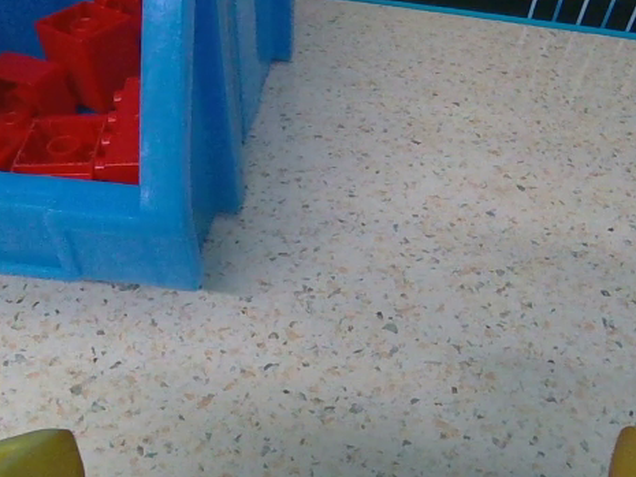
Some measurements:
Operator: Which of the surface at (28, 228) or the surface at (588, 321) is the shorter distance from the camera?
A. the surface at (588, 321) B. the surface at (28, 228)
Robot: B. the surface at (28, 228)
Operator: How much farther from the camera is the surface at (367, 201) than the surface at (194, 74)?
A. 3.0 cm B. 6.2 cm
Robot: B. 6.2 cm
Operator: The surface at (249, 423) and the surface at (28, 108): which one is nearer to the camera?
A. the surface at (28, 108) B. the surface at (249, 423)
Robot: B. the surface at (249, 423)
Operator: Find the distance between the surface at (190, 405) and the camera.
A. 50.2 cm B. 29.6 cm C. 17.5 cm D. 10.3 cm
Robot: C. 17.5 cm
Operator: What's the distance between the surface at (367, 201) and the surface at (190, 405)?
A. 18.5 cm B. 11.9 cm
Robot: B. 11.9 cm
